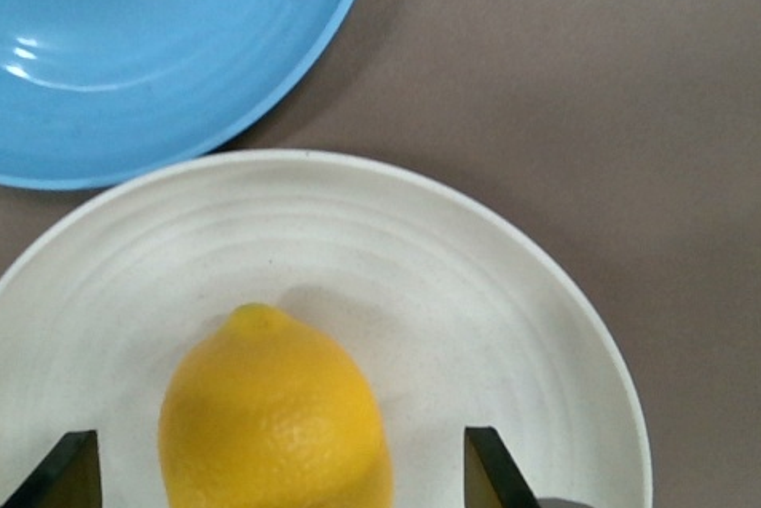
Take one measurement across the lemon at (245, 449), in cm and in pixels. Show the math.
True size ≈ 6.3 cm
Edge pixels: (158, 449), (388, 449)
Size in pixels = 388 - 158 = 230 px
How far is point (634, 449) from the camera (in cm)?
18.1
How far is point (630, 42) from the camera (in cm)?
19.2
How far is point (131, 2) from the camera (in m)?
0.195
